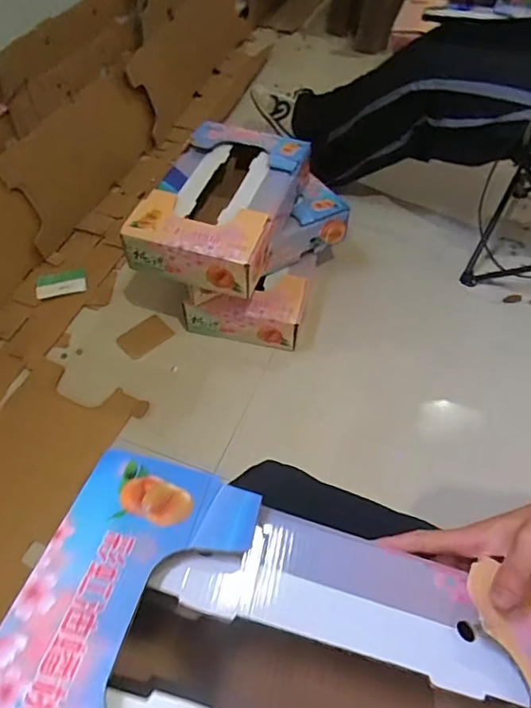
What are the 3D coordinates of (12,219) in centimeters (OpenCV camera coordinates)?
(-57.9, -30.8, 117.3)

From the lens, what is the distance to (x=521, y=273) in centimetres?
120.4

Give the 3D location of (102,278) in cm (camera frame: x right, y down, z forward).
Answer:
(-39.7, -18.3, 125.0)

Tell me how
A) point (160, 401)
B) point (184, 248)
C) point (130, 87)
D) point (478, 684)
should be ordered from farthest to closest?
point (130, 87) > point (160, 401) > point (184, 248) > point (478, 684)

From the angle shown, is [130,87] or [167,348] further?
[130,87]

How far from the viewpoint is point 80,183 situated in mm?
1394

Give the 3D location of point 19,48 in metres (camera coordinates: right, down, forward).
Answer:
(-0.526, -0.654, 1.096)

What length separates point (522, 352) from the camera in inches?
47.51

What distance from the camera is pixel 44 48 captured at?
1.17 metres

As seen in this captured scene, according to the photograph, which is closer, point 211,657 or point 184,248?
point 211,657

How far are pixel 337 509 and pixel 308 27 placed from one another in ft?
7.78

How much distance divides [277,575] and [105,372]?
2.663 feet

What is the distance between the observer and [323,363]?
3.762ft

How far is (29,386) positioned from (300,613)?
91.2cm

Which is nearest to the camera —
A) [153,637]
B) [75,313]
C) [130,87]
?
[153,637]

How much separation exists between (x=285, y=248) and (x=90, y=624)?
879mm

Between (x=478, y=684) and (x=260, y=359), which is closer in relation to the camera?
(x=478, y=684)

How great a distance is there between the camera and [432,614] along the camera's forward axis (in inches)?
14.75

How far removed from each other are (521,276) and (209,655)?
1132 mm

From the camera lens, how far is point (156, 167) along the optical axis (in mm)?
1519

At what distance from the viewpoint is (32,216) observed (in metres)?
1.22

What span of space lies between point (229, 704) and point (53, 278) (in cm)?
106.5

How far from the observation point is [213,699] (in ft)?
1.25
